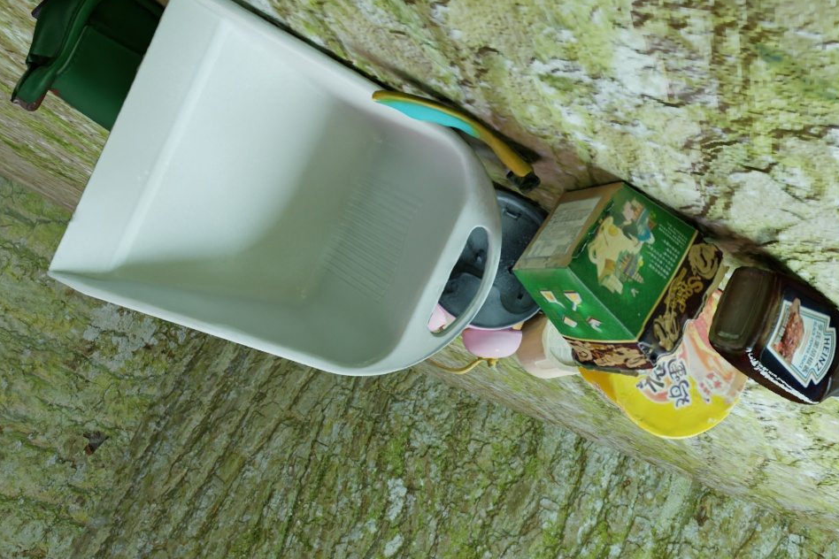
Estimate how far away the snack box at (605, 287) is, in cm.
60.3
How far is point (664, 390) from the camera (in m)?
0.680
